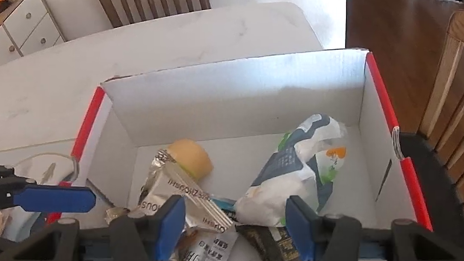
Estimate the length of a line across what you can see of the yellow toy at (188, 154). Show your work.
Real size ≈ 4.8 cm
Edge pixels: (176, 141), (208, 175)
Size in the image = √((208 - 176)² + (175 - 141)²) = 47 px
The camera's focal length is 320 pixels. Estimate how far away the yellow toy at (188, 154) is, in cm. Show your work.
Distance from the camera = focal length × real size / size in the image = 320 × 4.8 / 47 = 32.7 cm
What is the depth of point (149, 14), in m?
1.234
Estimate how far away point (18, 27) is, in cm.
97.9
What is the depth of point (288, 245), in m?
0.251
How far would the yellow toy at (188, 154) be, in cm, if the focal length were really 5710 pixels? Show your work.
Distance from the camera = focal length × real size / size in the image = 5710 × 4.8 / 47 = 583.1 cm
